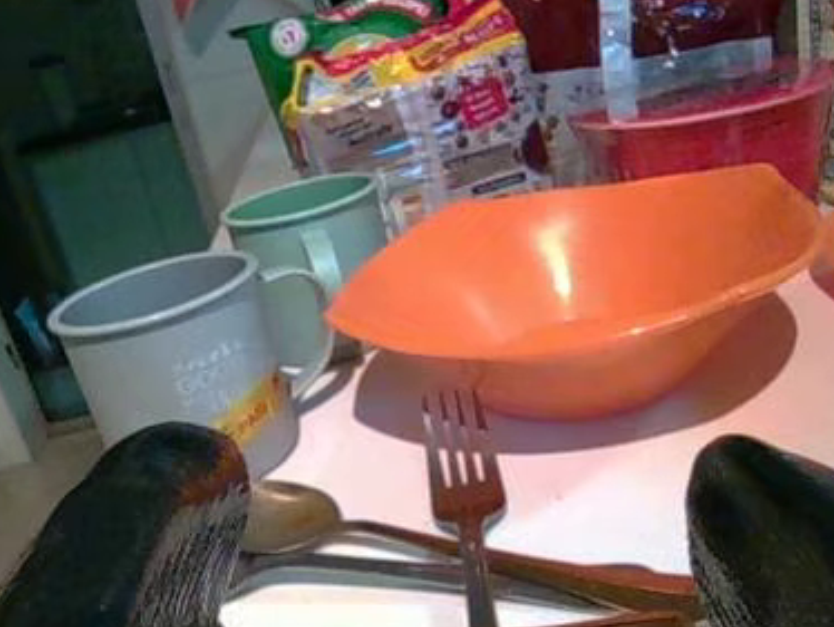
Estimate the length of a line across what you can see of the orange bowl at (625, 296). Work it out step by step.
Physical size ~ 14.4 cm
Opposite edges: (344, 332), (791, 275)
Size in pixels = sqrt((791 - 344)**2 + (332 - 275)**2) = 451 px
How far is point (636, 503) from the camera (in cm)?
28.2
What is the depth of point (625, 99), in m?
0.496
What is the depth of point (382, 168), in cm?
50.3
